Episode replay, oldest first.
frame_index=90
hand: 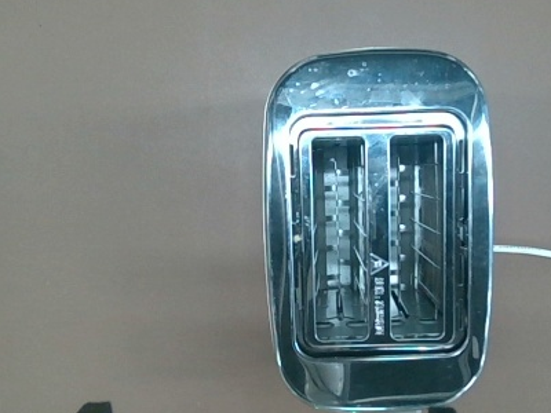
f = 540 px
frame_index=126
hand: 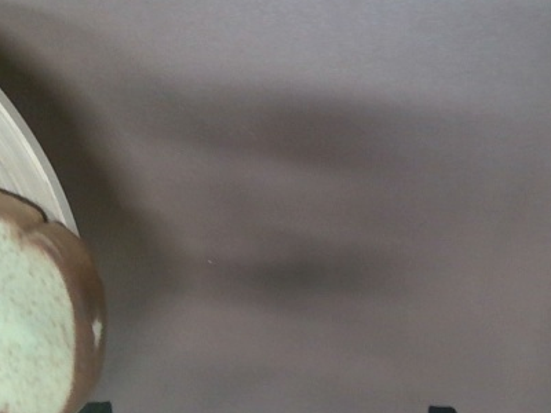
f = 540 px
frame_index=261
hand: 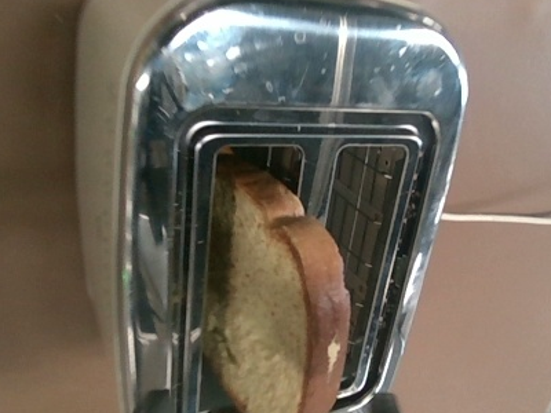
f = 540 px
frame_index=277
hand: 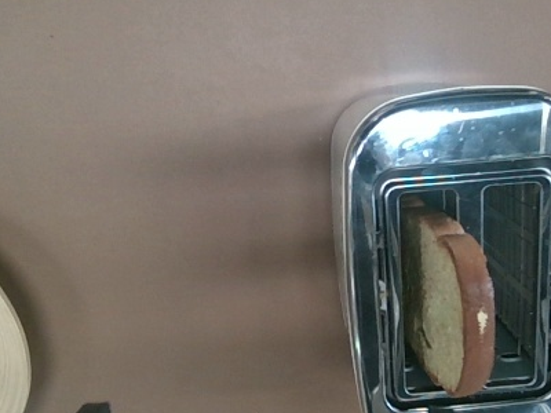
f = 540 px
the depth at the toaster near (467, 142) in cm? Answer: 31
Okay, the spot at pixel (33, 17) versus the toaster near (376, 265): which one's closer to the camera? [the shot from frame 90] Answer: toaster near (376, 265)
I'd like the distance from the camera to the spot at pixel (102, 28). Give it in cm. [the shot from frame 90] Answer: 55
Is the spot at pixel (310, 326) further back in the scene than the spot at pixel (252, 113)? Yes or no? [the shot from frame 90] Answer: No.
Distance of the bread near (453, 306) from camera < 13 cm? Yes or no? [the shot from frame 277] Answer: No.
